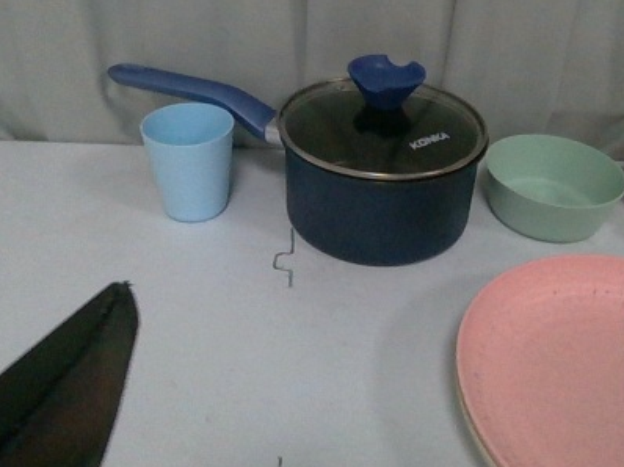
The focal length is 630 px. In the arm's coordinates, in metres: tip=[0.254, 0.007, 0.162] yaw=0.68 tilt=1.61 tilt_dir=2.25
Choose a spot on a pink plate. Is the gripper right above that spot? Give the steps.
Pink plate: at (569, 438)
Spot straight below the gripper: below the picture
Gap right in the picture ~ 0.149 m
Gap up in the picture ~ 0.161 m
Picture right, in the arm's axes = (cos(yaw), sin(yaw)) = (cos(0.68), sin(0.68)) = (0.778, 0.629)
Picture up, in the arm's axes = (-sin(yaw), cos(yaw)) = (-0.629, 0.778)
Move = gap right * picture right + gap up * picture up = 0.149 * (0.778, 0.629) + 0.161 * (-0.629, 0.778) = (0.015, 0.219) m
New position = tip + move = (0.254, 0.007) + (0.015, 0.219) = (0.269, 0.226) m
Distance to move = sqrt(0.015**2 + 0.219**2) = 0.220 m
Lined up (within 0.02 m)? 0.220 >= 0.02, so no
